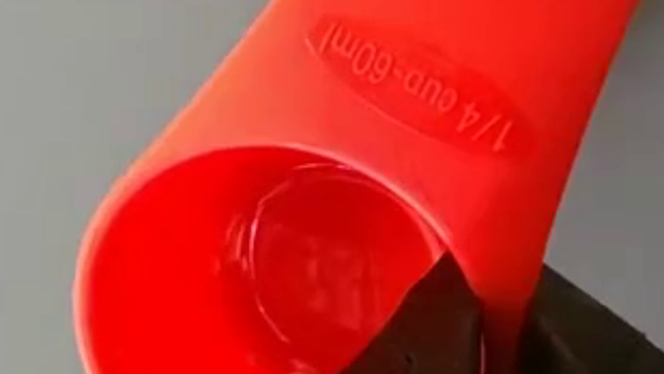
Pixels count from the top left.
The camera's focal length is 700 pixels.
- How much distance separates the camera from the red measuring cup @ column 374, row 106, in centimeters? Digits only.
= 8.1
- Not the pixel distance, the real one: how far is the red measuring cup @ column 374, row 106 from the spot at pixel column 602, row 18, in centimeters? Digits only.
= 3.0
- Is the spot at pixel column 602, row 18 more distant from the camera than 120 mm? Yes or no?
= no
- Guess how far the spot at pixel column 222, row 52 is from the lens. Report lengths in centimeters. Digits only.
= 25.0
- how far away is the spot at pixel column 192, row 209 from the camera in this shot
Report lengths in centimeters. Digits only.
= 10.6
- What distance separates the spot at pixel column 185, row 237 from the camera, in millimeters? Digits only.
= 109
